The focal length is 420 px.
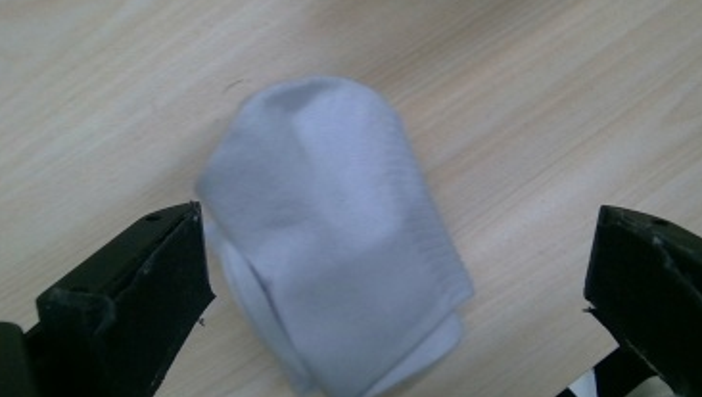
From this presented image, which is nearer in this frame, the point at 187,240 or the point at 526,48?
the point at 187,240

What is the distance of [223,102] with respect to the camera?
6.67 inches

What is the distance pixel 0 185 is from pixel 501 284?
202 millimetres

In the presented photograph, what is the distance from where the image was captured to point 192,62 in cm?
17.0

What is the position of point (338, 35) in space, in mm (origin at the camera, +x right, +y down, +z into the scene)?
(-5, -68, 174)

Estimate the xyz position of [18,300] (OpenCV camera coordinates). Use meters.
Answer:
(-0.126, 0.039, 0.159)

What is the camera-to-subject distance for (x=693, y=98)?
0.184 meters

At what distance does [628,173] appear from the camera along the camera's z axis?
180mm

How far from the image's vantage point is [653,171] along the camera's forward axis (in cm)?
18.1

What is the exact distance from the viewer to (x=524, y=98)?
0.586 feet

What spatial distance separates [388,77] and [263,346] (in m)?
0.120

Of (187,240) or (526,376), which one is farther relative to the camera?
(526,376)

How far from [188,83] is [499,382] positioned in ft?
0.578

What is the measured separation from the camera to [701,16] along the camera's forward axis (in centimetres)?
18.7

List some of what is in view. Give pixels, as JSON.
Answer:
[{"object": "cloth", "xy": [336, 248]}]

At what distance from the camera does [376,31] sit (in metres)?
0.176

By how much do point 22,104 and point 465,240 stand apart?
0.605 ft

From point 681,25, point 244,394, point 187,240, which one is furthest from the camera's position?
point 681,25
